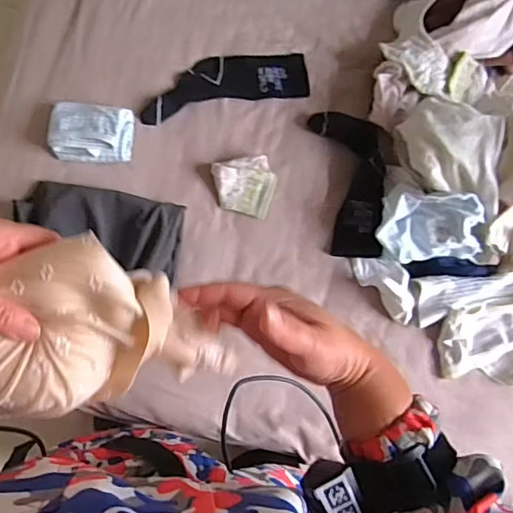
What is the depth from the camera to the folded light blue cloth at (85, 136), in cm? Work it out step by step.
Opposite edges: (46, 134), (134, 134)
Actual span across the line of sight ≈ 13.8 cm
Apparent span = 134 − 46 = 88 px
Focal length ≈ 520 px
Distance from the camera = focal length × actual span / apparent span = 520 × 13.8 / 88 = 81.5 cm
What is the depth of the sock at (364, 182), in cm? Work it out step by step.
Opposite edges: (340, 112), (367, 258)
Actual span across the line of sight ≈ 23.7 cm
Apparent span = √((367 − 340)² + (258 − 112)²) = 148 px
Distance from the camera = focal length × actual span / apparent span = 520 × 23.7 / 148 = 83.3 cm
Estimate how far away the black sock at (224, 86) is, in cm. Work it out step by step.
Opposite edges: (140, 109), (309, 78)
Actual span across the line of sight ≈ 28.7 cm
Apparent span = √((309 − 140)² + (109 − 78)²) = 172 px
Distance from the camera = focal length × actual span / apparent span = 520 × 28.7 / 172 = 86.8 cm
